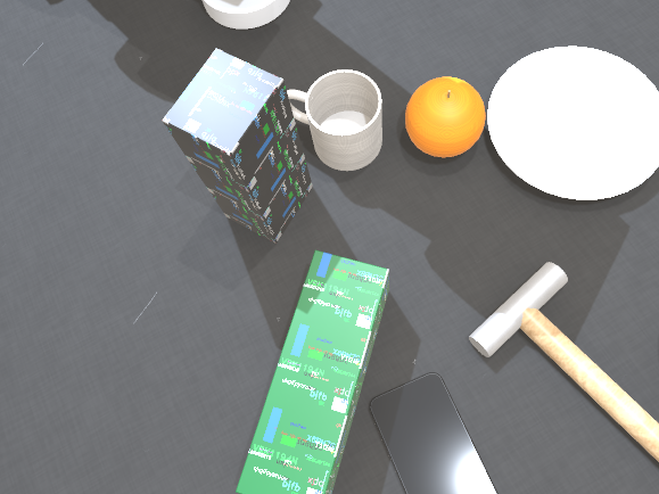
Of the plate at (578, 123) and the box at (315, 386), which one is farther from the camera?
The plate
Work out how far the hammer at (584, 372) is from the camera's viewpoint. Round it.
21 inches
Estimate how far from the lens the point at (532, 315) is. Round it.
22 inches
Range to the point at (33, 433)? Round it.
23 inches
depth from camera for the point at (479, 471)
Round it.
21 inches
At what distance from the camera does the point at (492, 329) appear? Round it.
22 inches
Where along the depth axis is the point at (431, 412), counting from the camera? Round it.
22 inches
In this picture, how far from the camera is the point at (405, 428)? Round it.
22 inches
